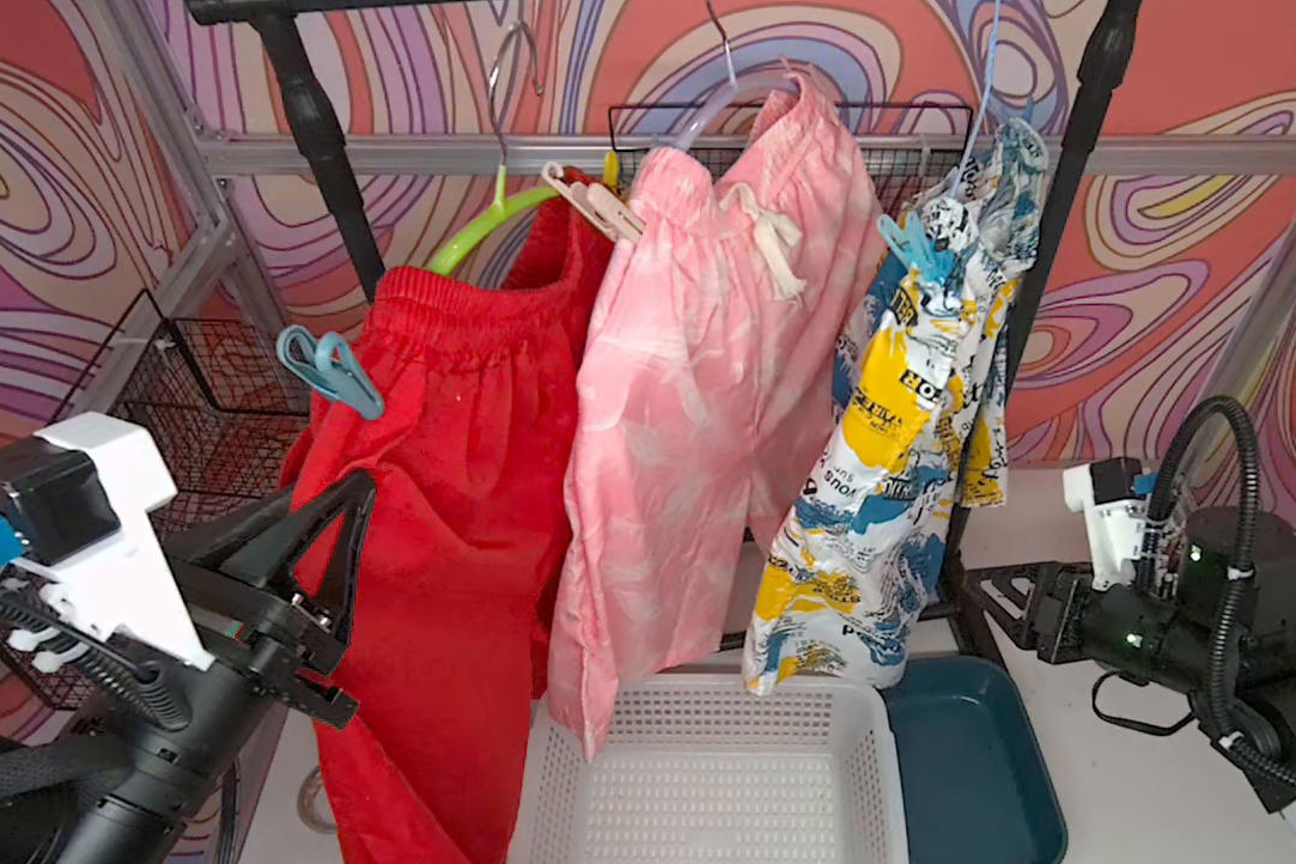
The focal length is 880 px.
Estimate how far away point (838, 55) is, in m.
0.86
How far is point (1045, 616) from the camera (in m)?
0.60
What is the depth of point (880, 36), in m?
0.85
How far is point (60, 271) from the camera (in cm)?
73.1
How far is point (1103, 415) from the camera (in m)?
1.21
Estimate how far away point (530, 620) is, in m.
0.69
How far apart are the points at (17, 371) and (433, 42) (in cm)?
47.3
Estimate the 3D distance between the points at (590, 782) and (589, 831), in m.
0.05
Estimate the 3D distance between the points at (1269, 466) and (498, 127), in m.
0.98
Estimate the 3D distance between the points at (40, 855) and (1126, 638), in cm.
57.5
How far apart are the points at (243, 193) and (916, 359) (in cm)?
79.0
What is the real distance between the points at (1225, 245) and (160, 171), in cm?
114.6
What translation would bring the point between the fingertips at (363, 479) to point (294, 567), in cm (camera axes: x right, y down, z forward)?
-0.8, 4.0, -4.6
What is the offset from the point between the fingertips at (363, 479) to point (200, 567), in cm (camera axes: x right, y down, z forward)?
-4.2, 4.0, -5.3
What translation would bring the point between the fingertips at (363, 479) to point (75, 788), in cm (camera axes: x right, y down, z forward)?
-6.4, 11.7, -9.0
